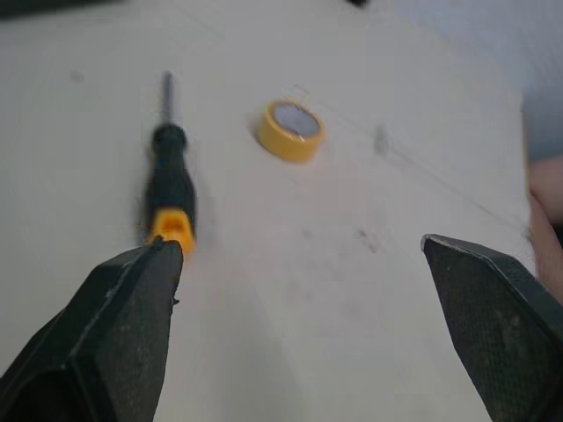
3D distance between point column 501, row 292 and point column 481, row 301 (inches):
0.3
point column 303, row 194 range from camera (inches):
8.8
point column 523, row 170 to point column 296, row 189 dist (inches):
11.7
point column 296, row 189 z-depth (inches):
8.8
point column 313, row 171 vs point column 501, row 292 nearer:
point column 501, row 292
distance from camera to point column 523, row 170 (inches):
14.6
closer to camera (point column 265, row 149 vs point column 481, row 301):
point column 481, row 301
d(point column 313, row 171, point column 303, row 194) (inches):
1.0
